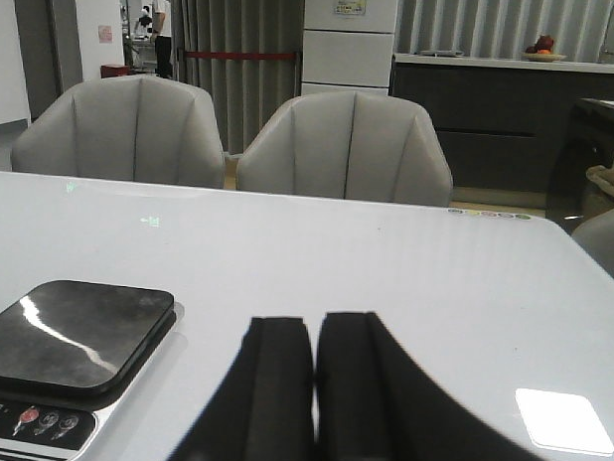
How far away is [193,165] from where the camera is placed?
1.13m

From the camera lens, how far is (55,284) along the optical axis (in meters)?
0.47

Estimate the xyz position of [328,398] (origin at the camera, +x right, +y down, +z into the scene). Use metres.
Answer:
(0.004, 0.034, 0.100)

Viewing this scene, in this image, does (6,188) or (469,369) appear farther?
(6,188)

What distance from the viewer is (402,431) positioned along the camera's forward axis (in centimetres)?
8.4

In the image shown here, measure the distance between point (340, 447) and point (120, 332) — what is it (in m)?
0.36

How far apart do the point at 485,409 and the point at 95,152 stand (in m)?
1.09

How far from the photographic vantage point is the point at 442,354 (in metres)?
0.46

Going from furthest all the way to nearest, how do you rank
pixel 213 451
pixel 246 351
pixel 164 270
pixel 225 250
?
pixel 225 250, pixel 164 270, pixel 246 351, pixel 213 451

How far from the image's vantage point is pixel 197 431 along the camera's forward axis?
0.08 metres

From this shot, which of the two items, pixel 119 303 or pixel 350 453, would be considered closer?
pixel 350 453

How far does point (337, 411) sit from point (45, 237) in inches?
26.73

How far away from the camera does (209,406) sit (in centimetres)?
9.3

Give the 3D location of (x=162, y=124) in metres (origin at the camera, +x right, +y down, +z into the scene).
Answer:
(-0.352, -0.258, 1.185)

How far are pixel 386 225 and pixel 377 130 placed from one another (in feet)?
1.42

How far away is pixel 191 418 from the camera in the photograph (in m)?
0.37

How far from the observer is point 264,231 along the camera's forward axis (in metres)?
0.72

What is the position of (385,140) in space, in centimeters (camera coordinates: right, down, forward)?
(18.3, -20.8, 112.8)

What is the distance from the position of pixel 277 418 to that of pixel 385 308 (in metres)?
0.46

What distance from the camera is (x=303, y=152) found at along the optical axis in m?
1.16

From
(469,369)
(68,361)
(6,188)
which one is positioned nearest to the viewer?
(68,361)

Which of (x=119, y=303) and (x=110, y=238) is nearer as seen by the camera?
(x=119, y=303)

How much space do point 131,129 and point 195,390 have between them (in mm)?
965
